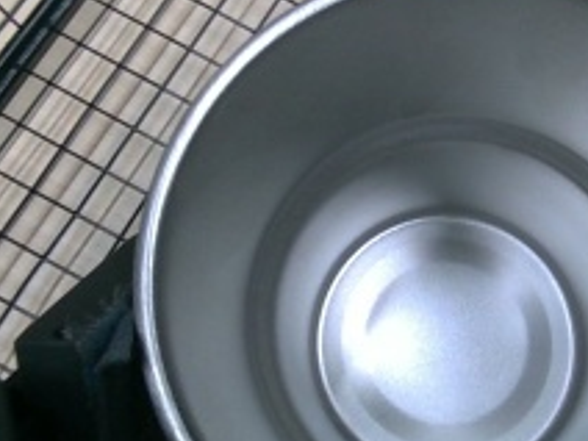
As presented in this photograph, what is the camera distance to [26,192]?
0.564 ft

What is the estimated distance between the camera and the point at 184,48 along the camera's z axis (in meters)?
0.177

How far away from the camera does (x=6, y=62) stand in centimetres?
17.3

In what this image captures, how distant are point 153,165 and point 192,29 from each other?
0.135ft

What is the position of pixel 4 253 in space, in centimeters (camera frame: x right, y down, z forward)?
(-7.3, 0.8, 17.0)

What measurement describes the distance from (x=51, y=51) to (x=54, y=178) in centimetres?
3.6

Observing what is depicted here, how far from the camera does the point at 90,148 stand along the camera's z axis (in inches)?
6.82

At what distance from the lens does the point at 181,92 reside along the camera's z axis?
175 millimetres

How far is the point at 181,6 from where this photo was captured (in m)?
0.180

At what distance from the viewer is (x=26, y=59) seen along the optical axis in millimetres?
175

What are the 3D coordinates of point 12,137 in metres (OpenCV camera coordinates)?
(-0.074, -0.022, 0.175)

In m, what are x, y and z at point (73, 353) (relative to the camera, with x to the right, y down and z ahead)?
(-0.022, 0.014, 0.066)

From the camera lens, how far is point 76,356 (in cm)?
6.6

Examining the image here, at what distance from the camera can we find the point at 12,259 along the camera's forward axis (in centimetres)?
16.9
